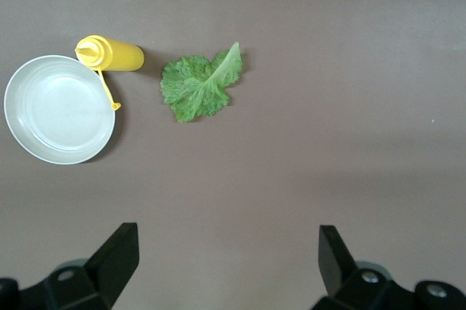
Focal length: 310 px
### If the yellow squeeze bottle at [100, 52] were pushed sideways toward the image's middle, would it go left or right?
right

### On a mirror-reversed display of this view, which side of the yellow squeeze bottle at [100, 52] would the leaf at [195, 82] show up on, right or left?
left

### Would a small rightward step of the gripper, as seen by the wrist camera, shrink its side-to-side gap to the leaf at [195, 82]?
no

